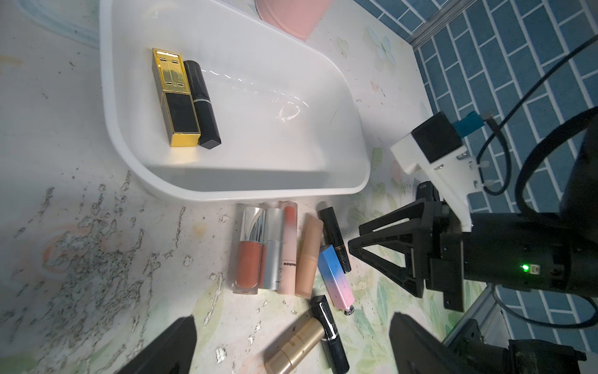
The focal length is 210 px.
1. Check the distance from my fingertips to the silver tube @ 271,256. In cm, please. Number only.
10.8
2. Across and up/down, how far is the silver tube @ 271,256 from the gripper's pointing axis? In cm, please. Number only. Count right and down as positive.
-2.0, 4.8
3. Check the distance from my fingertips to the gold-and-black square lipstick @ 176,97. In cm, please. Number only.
18.5
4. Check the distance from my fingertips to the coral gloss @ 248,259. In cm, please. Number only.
10.3
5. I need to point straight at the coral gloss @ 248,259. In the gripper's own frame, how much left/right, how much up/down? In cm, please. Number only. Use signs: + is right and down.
-4.0, 4.2
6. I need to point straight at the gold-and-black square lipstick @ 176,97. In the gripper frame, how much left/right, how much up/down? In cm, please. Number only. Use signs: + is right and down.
-9.9, -8.1
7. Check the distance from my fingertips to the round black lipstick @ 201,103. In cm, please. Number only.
18.5
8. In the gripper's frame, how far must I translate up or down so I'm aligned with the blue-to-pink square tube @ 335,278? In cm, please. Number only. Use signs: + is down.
9.9
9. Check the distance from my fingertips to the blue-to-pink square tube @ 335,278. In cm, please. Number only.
16.2
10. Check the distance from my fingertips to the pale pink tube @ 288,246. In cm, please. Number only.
12.5
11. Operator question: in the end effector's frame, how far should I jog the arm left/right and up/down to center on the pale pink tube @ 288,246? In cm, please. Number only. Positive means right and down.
-0.4, 5.3
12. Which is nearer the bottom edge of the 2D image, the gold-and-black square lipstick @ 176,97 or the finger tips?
the finger tips
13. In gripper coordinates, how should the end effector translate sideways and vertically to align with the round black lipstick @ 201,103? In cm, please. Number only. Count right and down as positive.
-8.3, -7.5
